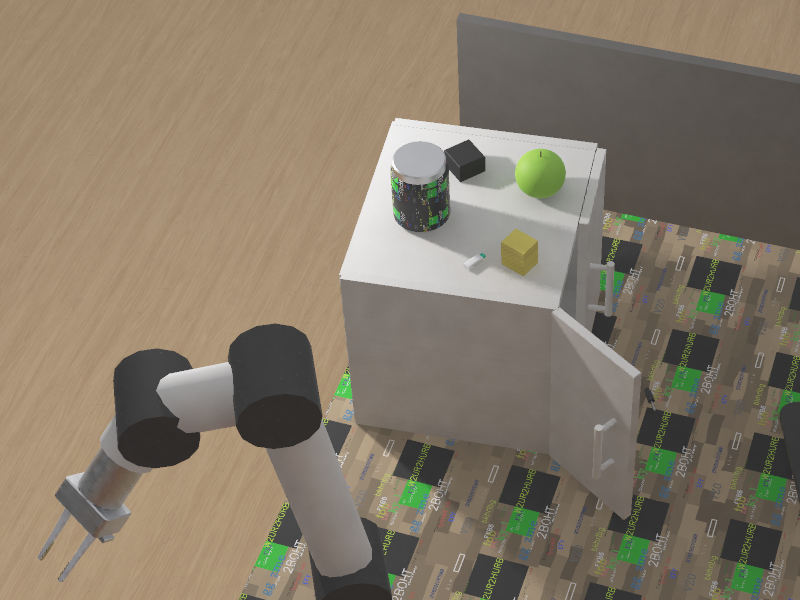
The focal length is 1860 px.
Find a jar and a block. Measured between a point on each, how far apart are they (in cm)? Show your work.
Jar: pixel (420, 186), depth ≈ 252.2 cm
Block: pixel (519, 252), depth ≈ 249.8 cm
Difference across the image ≈ 16.0 cm
Depth difference = 252.2 - 249.8 = 2.4 cm
Distance = √(difference across the image² + depth difference²) = √(16.0² + 2.4²) = 16.2 cm
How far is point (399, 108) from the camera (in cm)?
444.6
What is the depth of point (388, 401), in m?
2.719
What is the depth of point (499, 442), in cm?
273.0
